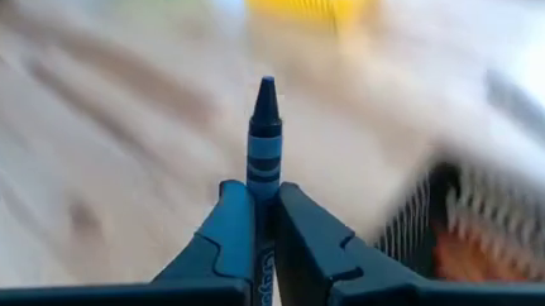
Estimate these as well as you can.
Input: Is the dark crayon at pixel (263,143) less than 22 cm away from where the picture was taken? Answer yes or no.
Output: yes
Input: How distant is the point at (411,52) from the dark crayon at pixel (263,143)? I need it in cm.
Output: 33.5 cm
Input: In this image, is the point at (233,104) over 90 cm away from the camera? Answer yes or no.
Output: no
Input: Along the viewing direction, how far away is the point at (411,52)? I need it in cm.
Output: 39.0 cm
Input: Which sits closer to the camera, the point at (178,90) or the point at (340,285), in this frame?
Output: the point at (340,285)
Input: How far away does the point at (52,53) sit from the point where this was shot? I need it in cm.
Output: 43.2 cm
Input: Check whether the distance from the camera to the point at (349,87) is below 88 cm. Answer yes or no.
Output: yes
